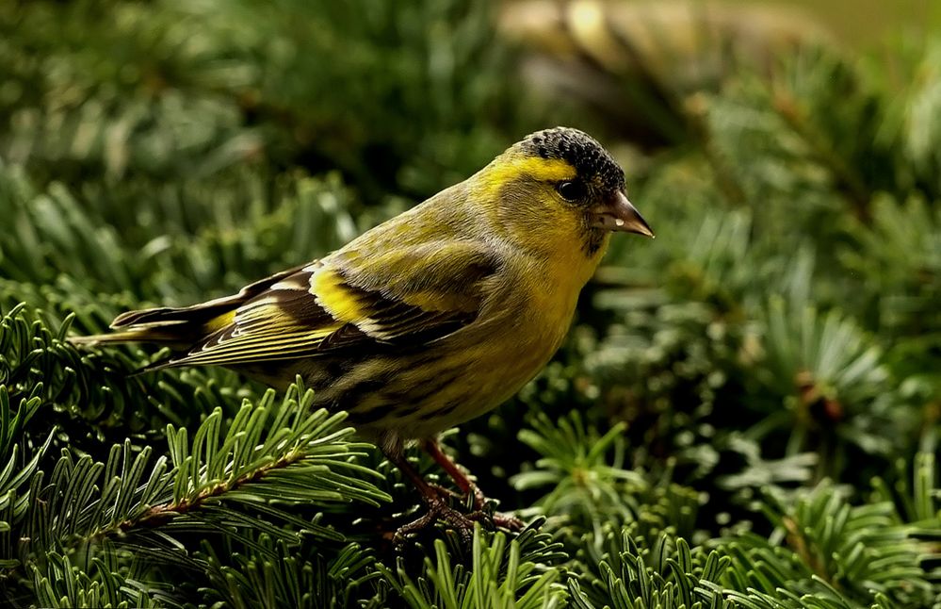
The camera sees the bird at (423, 306) at a depth of 0.30m.
